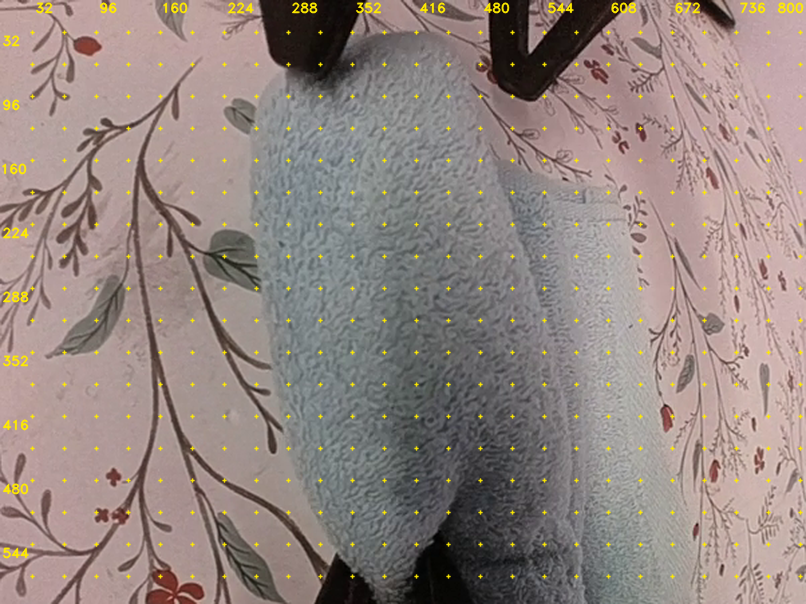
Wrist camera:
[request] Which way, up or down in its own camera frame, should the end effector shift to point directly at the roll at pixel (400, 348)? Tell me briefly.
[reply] I'd say up.
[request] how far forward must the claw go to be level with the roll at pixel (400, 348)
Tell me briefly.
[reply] That'd be 0.8cm.
